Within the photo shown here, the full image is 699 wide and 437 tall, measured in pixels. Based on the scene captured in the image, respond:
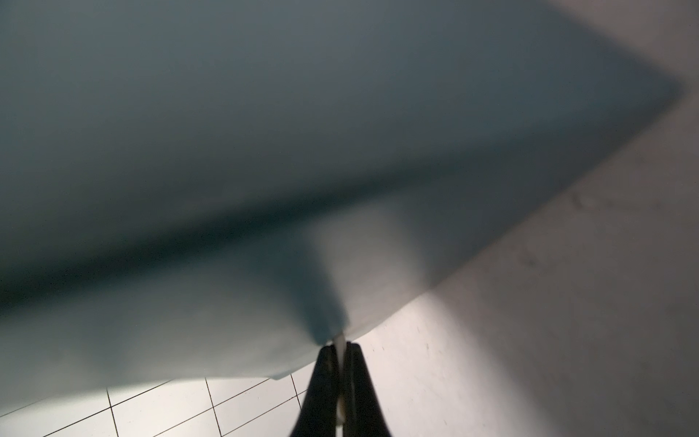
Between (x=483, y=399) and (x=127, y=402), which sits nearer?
(x=483, y=399)

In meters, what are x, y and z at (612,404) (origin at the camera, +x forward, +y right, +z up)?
(0.046, 0.051, -0.032)

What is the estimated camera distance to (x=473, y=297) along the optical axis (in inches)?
2.85

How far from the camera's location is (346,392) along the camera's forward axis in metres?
0.078

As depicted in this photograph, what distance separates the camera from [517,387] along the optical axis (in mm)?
66

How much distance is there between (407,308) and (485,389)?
4.2cm

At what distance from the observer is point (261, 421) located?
1.771 feet

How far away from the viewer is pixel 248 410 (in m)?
0.536

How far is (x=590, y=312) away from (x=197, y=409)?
26.82 inches

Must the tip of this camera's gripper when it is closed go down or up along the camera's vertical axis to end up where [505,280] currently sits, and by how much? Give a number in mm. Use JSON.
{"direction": "up", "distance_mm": 36}

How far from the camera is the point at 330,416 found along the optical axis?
62mm

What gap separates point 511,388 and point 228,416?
0.643 m

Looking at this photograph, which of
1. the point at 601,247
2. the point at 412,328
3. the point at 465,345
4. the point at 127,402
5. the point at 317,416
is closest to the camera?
the point at 601,247

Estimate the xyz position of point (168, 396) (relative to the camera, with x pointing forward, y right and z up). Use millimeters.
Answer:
(502, -354, -340)

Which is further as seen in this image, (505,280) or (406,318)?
(406,318)

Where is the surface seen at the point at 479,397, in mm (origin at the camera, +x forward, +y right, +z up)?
(82, 47, -56)

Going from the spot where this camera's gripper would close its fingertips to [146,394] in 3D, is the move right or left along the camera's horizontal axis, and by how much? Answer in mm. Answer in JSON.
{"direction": "left", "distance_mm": 393}

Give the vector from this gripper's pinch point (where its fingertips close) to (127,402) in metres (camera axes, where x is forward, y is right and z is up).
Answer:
(0.388, -0.423, -0.288)

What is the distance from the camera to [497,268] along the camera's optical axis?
2.43 inches

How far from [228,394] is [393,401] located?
50.8 cm

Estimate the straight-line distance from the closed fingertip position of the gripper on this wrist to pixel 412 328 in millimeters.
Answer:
39

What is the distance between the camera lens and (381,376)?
0.190m

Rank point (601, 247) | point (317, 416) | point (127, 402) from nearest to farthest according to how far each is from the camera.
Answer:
1. point (601, 247)
2. point (317, 416)
3. point (127, 402)

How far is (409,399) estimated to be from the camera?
145mm
